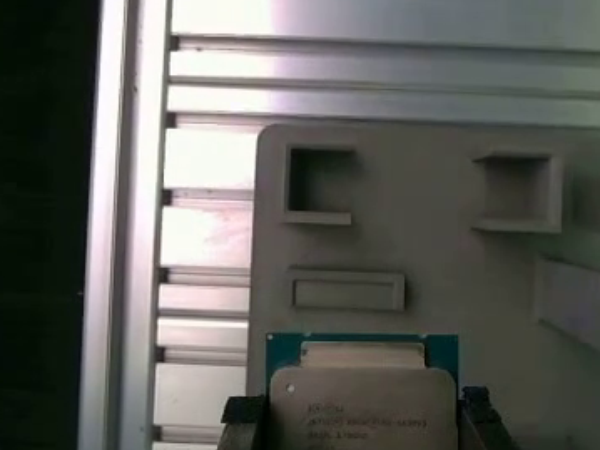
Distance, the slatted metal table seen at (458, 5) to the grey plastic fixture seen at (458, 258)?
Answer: Approximately 130mm.
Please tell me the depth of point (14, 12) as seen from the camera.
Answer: That's 1184mm.
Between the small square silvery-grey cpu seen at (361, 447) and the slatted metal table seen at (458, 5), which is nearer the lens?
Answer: I'd say the small square silvery-grey cpu.
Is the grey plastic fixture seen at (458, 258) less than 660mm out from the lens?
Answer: Yep
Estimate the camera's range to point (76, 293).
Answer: Maybe 1204mm.
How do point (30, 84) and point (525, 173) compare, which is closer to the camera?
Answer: Looks like point (525, 173).
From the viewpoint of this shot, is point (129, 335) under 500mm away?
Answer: Yep
